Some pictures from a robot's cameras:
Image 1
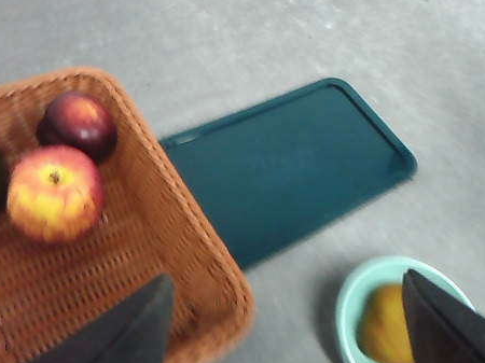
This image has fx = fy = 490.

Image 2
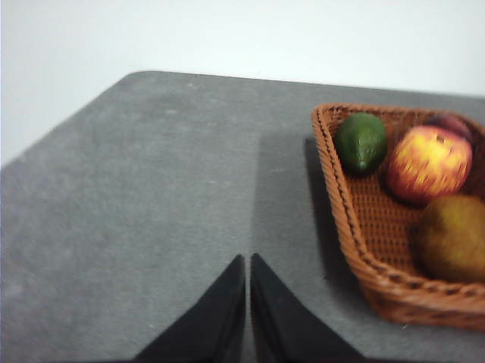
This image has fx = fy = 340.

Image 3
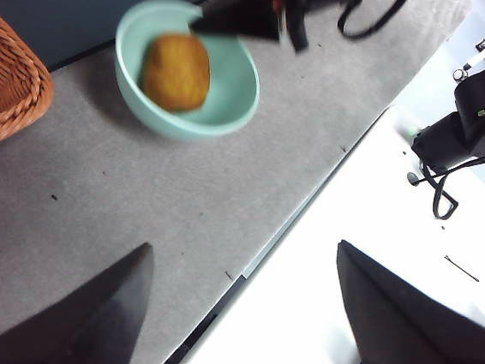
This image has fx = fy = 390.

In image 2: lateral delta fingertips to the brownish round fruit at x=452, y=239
14.3 cm to the right
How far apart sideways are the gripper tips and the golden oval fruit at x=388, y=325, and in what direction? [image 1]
7.9 cm to the right
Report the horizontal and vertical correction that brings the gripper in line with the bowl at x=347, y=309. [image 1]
4.9 cm to the right / 19.0 cm down
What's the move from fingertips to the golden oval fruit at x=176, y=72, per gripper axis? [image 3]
6.3 cm to the left / 2.3 cm up / 24.3 cm forward
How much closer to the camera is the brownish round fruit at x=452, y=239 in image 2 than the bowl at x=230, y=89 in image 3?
15.1 cm
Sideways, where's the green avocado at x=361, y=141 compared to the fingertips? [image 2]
11.7 cm to the right
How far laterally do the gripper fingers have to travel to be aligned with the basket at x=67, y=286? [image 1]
17.8 cm to the left
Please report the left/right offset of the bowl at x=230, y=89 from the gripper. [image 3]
1.7 cm to the left
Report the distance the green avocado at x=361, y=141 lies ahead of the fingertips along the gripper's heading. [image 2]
24.4 cm
